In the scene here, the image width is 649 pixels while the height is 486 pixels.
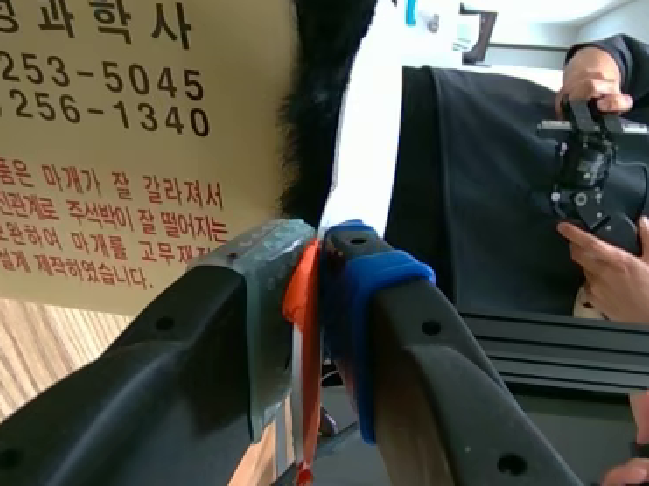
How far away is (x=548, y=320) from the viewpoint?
2.569 ft

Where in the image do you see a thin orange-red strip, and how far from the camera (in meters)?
(307, 338), 0.108 meters

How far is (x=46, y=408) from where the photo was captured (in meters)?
0.073

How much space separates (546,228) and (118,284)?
779 millimetres

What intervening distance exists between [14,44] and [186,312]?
7.0cm

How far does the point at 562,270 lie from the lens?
0.872m

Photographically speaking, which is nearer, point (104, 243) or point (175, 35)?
point (175, 35)

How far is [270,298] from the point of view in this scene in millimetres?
107

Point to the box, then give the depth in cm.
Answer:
[41,42], 12.6 cm

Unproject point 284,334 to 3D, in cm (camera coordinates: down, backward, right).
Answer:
(1.5, -11.3, -0.6)

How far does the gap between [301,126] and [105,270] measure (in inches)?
2.72

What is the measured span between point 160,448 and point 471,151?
85.9 cm

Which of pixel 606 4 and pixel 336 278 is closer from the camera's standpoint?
pixel 336 278

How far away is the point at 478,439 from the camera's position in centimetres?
6.6

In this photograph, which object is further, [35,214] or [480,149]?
[480,149]

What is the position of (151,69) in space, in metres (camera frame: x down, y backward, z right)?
(-0.031, -0.125, -0.031)

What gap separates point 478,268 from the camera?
888 mm

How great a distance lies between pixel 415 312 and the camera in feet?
0.295

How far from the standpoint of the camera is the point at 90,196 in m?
0.152
